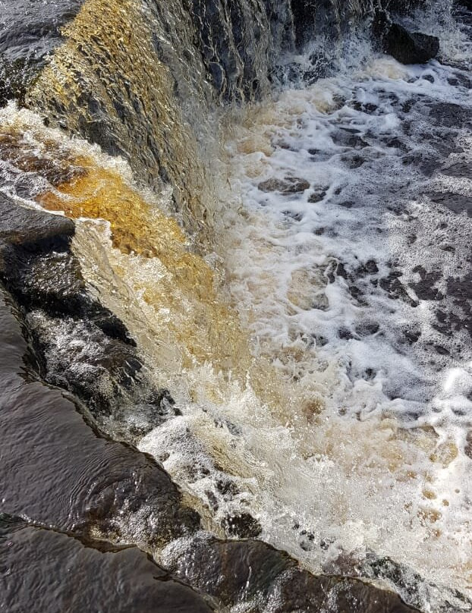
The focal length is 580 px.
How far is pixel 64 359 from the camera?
2.90 metres

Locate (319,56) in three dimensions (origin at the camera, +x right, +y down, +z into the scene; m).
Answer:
(1.13, -3.39, 7.81)

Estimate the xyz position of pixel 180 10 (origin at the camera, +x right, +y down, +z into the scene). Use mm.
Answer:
(-560, -3016, 5863)

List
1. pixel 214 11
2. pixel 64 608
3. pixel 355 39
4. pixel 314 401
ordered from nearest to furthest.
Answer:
pixel 64 608
pixel 314 401
pixel 214 11
pixel 355 39

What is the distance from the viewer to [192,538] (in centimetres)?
224

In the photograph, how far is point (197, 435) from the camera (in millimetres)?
2959

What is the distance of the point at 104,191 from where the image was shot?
3848 mm

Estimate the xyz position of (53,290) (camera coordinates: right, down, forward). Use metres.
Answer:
(-0.98, -0.08, 3.09)

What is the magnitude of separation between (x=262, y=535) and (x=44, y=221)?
212cm

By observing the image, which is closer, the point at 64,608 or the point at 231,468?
the point at 64,608

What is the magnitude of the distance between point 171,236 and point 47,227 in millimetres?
1087

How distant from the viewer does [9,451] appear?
231cm

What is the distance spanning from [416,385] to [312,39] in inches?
217

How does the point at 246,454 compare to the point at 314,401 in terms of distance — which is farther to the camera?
the point at 314,401

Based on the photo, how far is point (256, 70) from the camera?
6.97 meters

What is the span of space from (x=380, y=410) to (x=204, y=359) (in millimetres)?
1322

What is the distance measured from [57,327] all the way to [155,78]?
3099 millimetres

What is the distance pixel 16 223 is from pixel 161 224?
1.09m

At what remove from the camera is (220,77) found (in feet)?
21.5

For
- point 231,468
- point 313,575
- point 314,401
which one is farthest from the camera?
point 314,401

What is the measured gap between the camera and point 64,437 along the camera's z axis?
240 centimetres

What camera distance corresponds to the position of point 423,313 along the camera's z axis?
4801mm
